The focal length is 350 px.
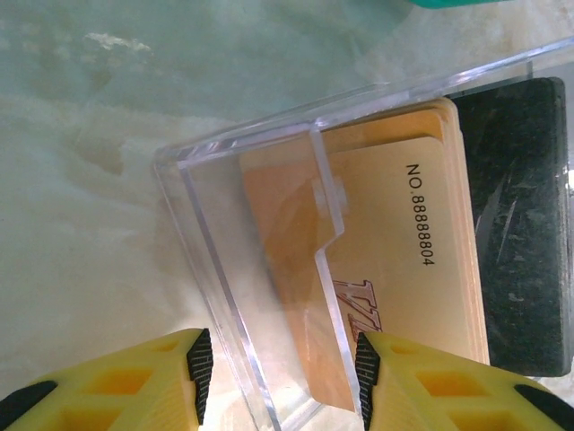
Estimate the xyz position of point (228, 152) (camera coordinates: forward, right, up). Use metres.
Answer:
(0.106, -0.016, 0.020)

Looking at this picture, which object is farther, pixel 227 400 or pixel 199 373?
pixel 227 400

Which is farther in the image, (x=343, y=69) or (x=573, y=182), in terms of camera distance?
(x=343, y=69)

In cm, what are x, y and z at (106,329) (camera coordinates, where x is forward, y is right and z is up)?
(9.1, -4.6, -2.9)

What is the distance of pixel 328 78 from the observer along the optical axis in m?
0.13

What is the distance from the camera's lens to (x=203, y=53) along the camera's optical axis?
0.10 m

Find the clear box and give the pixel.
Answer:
(211, 242)

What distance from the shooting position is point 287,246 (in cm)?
10.6

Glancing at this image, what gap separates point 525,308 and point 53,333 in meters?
0.12

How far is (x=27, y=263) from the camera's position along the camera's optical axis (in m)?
0.08

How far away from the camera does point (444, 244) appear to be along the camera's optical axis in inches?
3.15

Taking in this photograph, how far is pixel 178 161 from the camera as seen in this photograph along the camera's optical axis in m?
0.10

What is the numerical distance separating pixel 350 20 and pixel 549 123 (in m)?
0.08

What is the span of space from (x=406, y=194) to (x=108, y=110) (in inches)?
2.95

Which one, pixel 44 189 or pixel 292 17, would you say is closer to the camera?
pixel 44 189

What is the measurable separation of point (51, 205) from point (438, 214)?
89 mm

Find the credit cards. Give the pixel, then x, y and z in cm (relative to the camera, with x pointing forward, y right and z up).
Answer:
[395,233], at (8.5, 2.7, -0.4)

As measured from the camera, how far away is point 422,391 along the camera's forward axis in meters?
0.06

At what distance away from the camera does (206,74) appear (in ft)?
0.33
